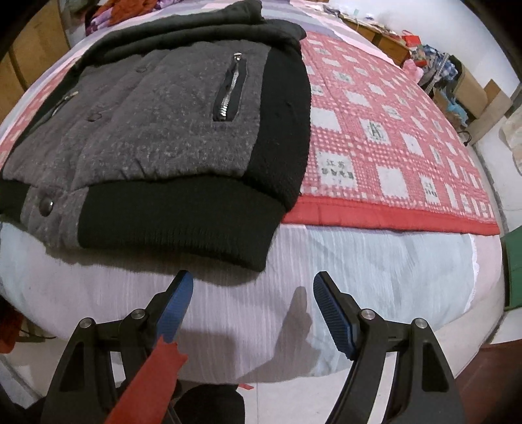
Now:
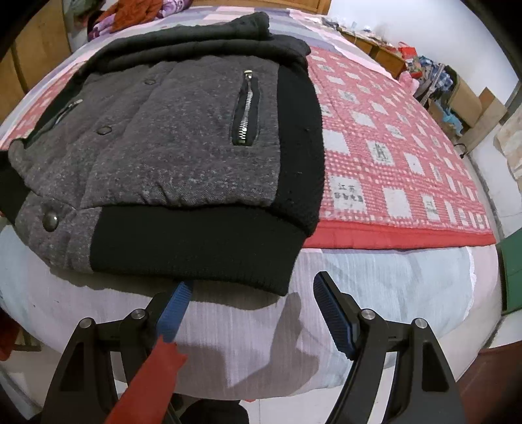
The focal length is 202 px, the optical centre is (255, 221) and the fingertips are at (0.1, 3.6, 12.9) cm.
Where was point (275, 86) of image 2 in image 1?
[263, 66]
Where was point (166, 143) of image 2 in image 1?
[149, 122]
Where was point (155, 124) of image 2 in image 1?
[139, 106]
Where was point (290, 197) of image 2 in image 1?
[264, 166]
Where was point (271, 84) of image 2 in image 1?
[258, 65]
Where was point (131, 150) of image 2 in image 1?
[116, 131]
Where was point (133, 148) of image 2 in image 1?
[117, 129]
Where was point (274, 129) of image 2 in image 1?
[255, 105]
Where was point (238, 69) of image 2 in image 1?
[228, 53]
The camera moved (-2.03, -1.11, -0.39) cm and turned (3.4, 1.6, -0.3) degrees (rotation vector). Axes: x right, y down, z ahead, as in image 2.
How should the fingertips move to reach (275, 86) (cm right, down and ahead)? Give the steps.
In image 1: (263, 66)
Lens distortion: too large to triangulate
Estimated depth ≈ 21.1 cm
Right of the camera ≈ 2.6 cm
Down from the camera ≈ -17.0 cm
Offset = (right, down, depth) − fingertips = (2.6, -17.0, 21.1) − (0.1, 3.6, 12.9) = (2.5, -20.6, 8.2) cm
Would the fingertips close on that exact spot? no
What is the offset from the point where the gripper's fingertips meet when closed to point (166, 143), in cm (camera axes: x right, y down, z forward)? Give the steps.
In image 1: (149, 122)
Lens distortion: too large to triangulate
Estimated depth ≈ 14.1 cm
Right of the camera ≈ -7.0 cm
Down from the camera ≈ -6.2 cm
Offset = (right, down, depth) − fingertips = (-7.0, -6.2, 14.1) − (0.1, 3.6, 12.9) = (-7.1, -9.8, 1.2) cm
Would the fingertips close on that exact spot? no
